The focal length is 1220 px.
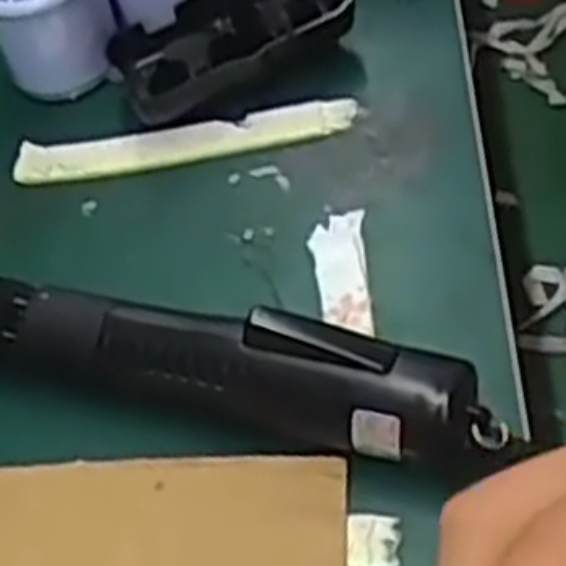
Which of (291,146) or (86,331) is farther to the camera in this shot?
(291,146)

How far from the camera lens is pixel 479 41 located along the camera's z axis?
58.45 inches

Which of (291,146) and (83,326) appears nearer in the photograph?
(83,326)

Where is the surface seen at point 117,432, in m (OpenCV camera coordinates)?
(-0.060, 0.054, 0.442)

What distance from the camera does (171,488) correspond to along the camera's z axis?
0.419 meters

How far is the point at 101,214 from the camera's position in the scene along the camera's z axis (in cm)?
50.8

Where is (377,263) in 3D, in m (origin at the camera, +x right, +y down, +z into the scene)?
(0.037, -0.008, 0.473)

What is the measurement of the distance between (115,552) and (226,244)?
0.138 metres

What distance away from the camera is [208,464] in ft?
1.391

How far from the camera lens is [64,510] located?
0.420 m

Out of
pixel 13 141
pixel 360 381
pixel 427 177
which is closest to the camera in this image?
pixel 360 381

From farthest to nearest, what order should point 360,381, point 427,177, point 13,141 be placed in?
point 13,141
point 427,177
point 360,381

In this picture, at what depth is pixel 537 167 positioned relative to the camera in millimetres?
1469

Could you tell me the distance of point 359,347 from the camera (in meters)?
0.406

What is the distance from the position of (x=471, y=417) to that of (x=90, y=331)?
14.0cm

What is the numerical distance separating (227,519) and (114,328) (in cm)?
8.0

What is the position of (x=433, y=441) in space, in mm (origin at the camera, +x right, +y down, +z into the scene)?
(50, 53, 403)

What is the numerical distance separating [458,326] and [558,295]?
0.890 metres

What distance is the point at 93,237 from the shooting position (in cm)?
50.2

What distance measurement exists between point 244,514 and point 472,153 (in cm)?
17.4

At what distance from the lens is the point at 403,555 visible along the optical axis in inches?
15.94

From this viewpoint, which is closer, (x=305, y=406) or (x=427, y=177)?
(x=305, y=406)

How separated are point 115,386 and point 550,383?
0.890 metres
